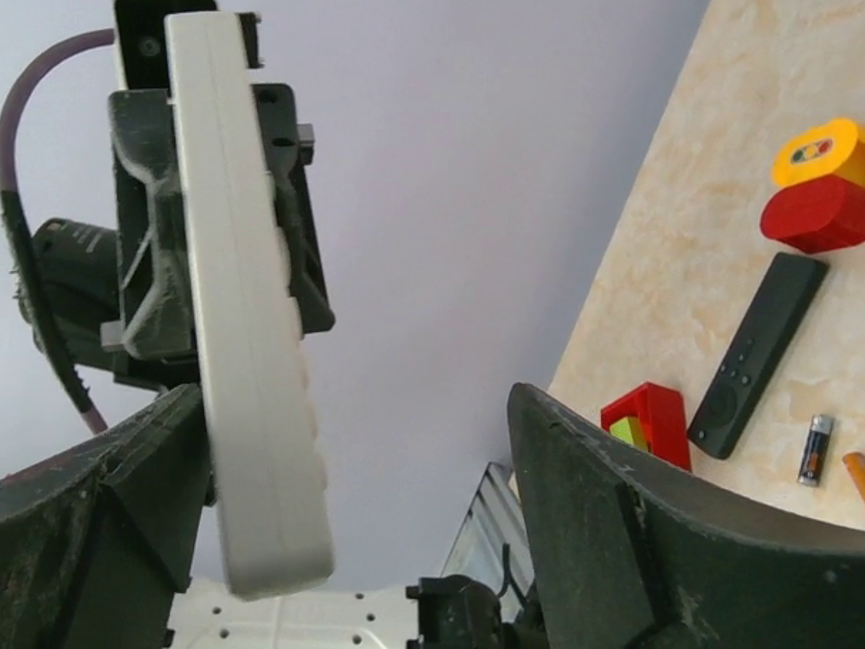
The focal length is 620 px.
> how long is the thing, the slim black remote
Round it.
6 in.
> Determine whether the slim black remote or the long white plastic remote control is closer to the camera.
The long white plastic remote control.
> depth of the dark grey battery @ (821, 421)
Round it.
14 in.
> the slim black remote broader than 2 in
No.
